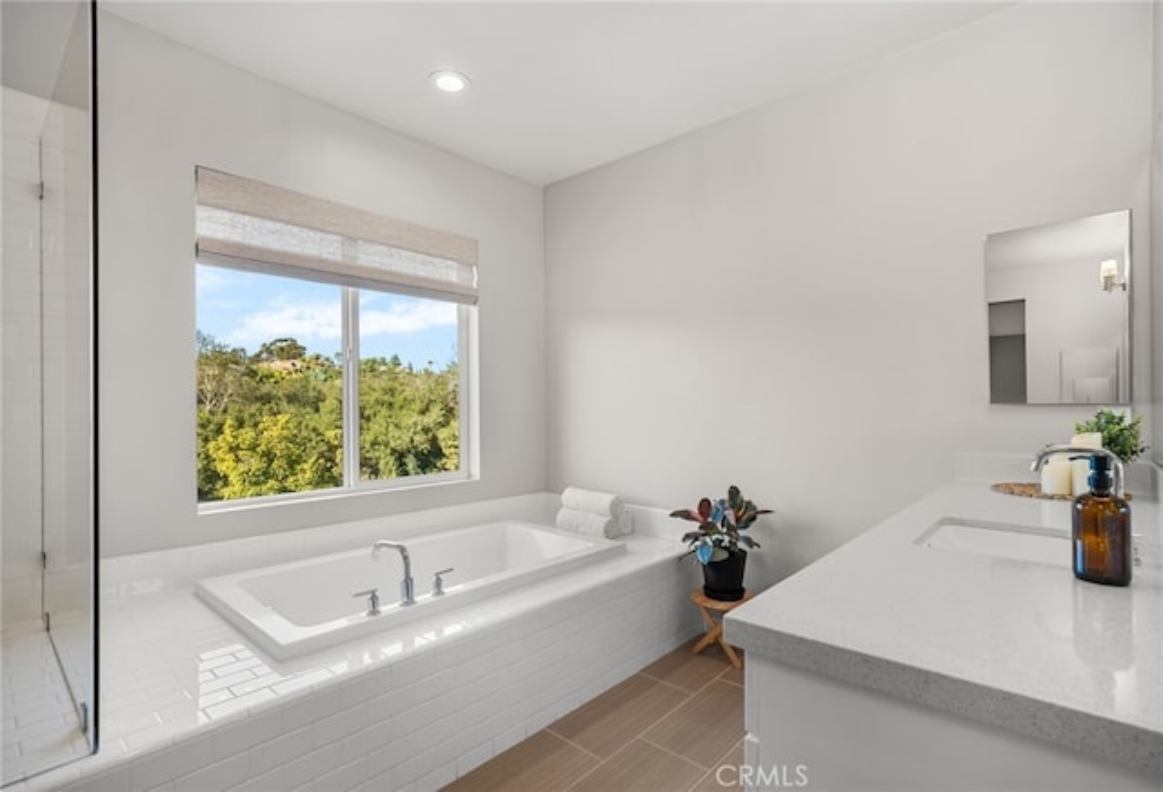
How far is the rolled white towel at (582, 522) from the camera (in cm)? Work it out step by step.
Endpoints: (555, 517), (617, 530)
Physical size ≈ 34.9 cm
Size in the image = √((617 - 555)² + (530 - 517)²) = 63 px
Focal length ≈ 580 px
Depth = focal length · physical size / size in the image = 580 · 34.9 / 63 = 321.3 cm
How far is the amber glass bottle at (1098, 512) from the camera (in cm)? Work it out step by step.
Endpoints: (1101, 453), (1101, 584)
Physical size ≈ 21.0 cm
Size in the image = 584 - 453 = 131 px
Depth = focal length · physical size / size in the image = 580 · 21.0 / 131 = 93.0 cm
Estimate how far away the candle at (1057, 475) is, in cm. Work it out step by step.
Endpoints: (1057, 455), (1057, 496)
Physical size ≈ 12.6 cm
Size in the image = 496 - 455 = 41 px
Depth = focal length · physical size / size in the image = 580 · 12.6 / 41 = 178.2 cm
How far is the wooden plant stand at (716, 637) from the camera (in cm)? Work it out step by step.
Endpoints: (738, 599), (738, 669)
Physical size ≈ 32.3 cm
Size in the image = 669 - 599 = 70 px
Depth = focal length · physical size / size in the image = 580 · 32.3 / 70 = 267.6 cm
